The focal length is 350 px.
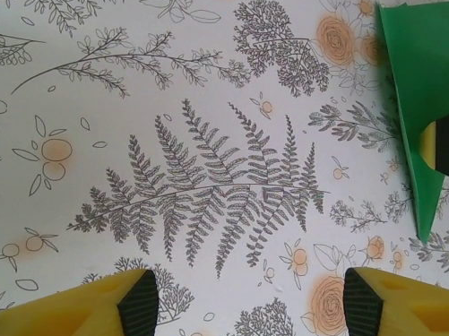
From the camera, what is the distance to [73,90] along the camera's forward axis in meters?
0.175

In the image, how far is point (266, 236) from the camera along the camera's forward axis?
217 mm

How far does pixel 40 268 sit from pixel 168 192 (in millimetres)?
68

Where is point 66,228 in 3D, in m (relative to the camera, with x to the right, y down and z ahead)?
(-0.074, 0.028, 0.168)

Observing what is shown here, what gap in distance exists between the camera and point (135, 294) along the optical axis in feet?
0.263

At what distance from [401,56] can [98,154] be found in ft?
0.805

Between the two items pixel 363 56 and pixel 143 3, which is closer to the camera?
pixel 143 3

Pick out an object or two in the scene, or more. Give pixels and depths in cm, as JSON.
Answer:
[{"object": "plane", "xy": [425, 65], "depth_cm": 27.3}]

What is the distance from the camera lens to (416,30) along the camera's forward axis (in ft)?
0.905

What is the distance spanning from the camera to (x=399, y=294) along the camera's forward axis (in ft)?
0.234

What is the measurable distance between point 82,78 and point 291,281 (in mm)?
170

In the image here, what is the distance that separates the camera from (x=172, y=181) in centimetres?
19.4

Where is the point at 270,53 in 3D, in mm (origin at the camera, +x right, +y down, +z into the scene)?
(31, -78, 233)

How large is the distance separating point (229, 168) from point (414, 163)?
0.162 metres

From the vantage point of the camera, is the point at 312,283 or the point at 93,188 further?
the point at 312,283

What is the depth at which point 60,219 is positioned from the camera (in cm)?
16.8

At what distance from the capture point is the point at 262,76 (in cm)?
22.9

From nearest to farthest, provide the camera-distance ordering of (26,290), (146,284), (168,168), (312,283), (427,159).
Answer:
(146,284) → (26,290) → (168,168) → (312,283) → (427,159)
